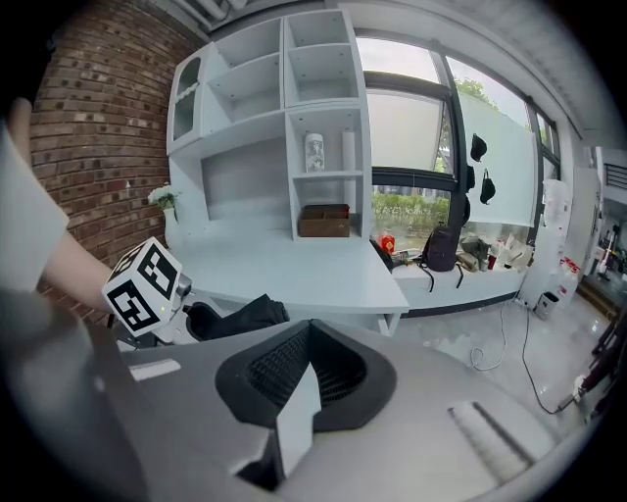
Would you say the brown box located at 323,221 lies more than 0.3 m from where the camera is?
Yes.
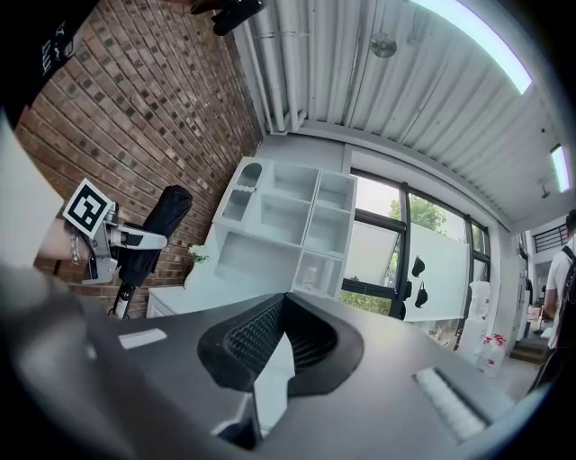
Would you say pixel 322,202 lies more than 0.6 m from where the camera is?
Yes.
